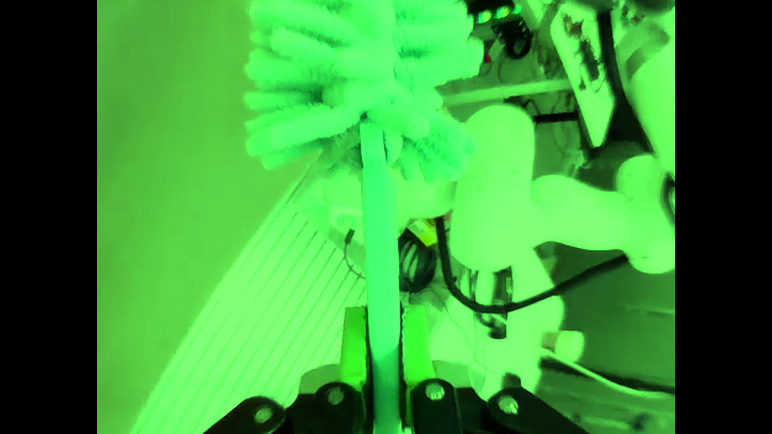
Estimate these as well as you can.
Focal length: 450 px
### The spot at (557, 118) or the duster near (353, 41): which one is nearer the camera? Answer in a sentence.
Out of the spot at (557, 118) and the duster near (353, 41), closest to the camera is the duster near (353, 41).

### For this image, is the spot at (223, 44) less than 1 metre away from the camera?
yes

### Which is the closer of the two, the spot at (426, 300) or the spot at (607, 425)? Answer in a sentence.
Between the spot at (426, 300) and the spot at (607, 425), the one more in the foreground is the spot at (426, 300).

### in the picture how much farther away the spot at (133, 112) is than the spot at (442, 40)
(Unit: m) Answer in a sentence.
The extra depth of the spot at (133, 112) over the spot at (442, 40) is 0.339 metres.

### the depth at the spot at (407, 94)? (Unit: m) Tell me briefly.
The spot at (407, 94) is at a depth of 0.146 metres.

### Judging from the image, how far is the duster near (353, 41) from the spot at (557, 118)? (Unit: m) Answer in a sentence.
In the real scene, the duster near (353, 41) and the spot at (557, 118) are separated by 2.748 metres, point to point.

